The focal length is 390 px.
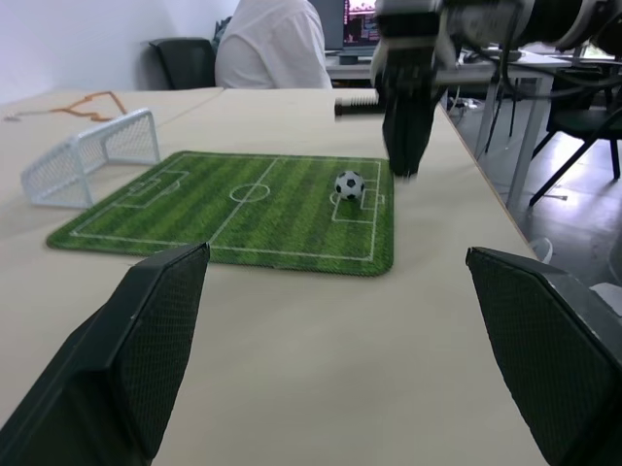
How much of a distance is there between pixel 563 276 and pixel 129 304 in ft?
0.27

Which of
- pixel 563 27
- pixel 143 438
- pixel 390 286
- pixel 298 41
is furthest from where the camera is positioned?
pixel 298 41

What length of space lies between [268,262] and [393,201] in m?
0.12

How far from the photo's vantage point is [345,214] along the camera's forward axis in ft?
0.92

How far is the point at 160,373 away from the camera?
0.07 m

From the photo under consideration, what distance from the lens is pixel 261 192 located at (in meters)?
0.32

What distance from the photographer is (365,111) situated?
0.31 m

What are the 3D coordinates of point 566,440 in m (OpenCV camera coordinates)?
(0.044, 0.035, 0.064)

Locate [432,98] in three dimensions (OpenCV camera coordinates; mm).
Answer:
(89, -100, 279)

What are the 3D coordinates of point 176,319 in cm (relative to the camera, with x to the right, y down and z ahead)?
(-2.7, 1.7, 7.8)

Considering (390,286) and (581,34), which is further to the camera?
(581,34)

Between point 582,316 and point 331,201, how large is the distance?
24.1 cm

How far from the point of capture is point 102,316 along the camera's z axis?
0.210ft

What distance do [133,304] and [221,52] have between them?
51.49 inches

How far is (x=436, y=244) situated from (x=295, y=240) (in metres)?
0.09

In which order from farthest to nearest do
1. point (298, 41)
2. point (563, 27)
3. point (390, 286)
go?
point (298, 41)
point (563, 27)
point (390, 286)

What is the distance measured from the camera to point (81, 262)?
0.24 metres

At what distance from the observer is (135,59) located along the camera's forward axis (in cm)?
100.1

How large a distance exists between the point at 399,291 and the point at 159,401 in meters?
0.15

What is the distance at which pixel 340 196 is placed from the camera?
0.30 m

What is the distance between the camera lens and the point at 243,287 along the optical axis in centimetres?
21.3

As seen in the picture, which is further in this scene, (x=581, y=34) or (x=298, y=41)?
(x=298, y=41)

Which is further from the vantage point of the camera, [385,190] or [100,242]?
[385,190]
